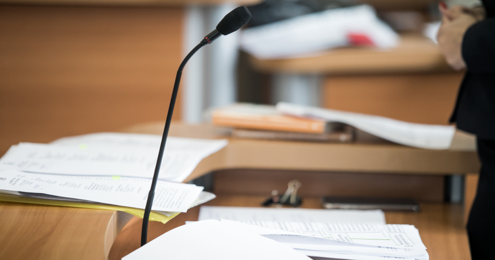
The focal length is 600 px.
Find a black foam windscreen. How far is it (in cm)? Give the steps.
Position in the image: (234, 20)
Edges: (218, 31), (248, 10)
Size in pixels = sqrt((248 - 218)**2 + (31 - 10)**2) = 37 px
Real size ~ 5.3 cm
Depth = focal length * real size / size in pixels = 600 * 5.3 / 37 = 85.9 cm
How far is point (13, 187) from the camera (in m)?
0.899
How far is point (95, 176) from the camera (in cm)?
98.3
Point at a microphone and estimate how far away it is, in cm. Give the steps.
Position in the image: (220, 30)
Edges: (141, 244), (240, 6)
Size in pixels = sqrt((240 - 141)**2 + (244 - 6)**2) = 258 px
Real size ~ 37.0 cm
Depth = focal length * real size / size in pixels = 600 * 37.0 / 258 = 86.0 cm
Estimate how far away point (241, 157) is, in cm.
125.7
